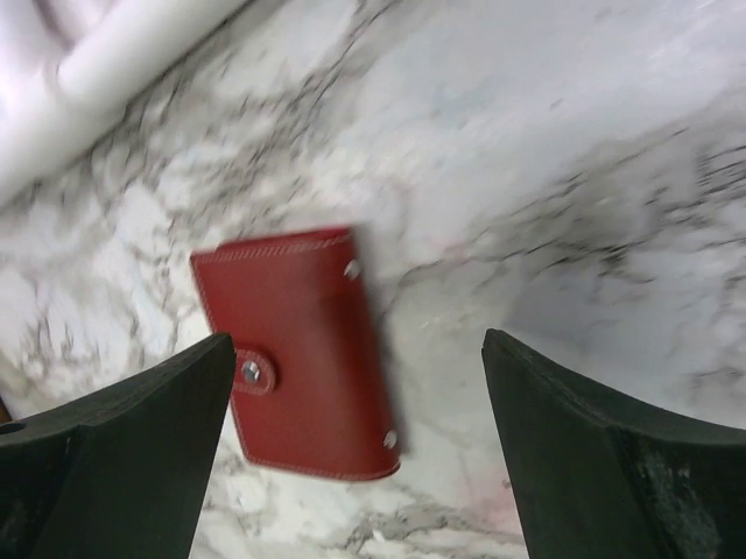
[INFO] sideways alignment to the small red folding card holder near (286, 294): left 0.028 metres
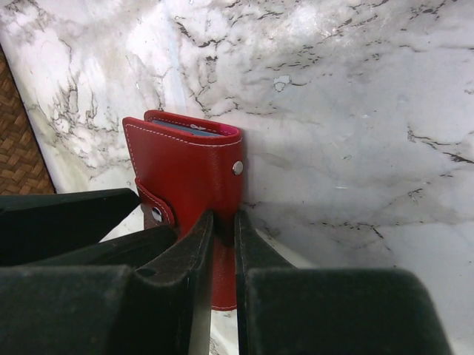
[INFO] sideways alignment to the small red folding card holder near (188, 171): left 0.018 metres
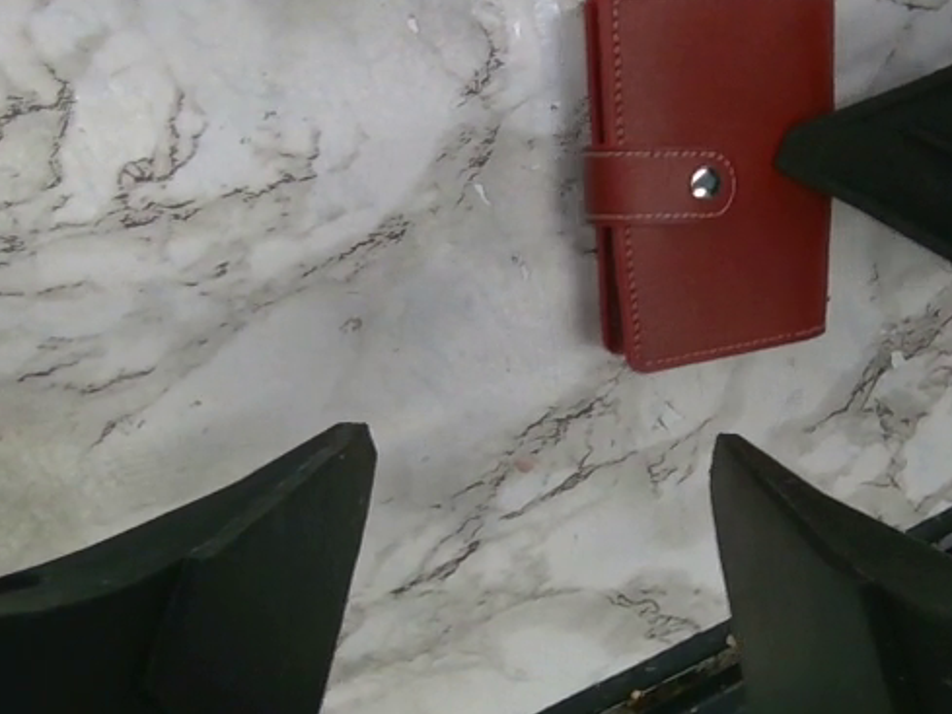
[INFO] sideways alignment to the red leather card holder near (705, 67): right 0.044 metres
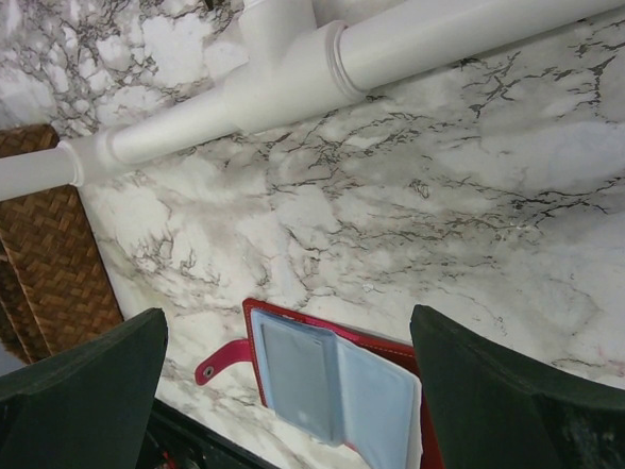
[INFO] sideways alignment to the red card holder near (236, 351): left 0.048 metres
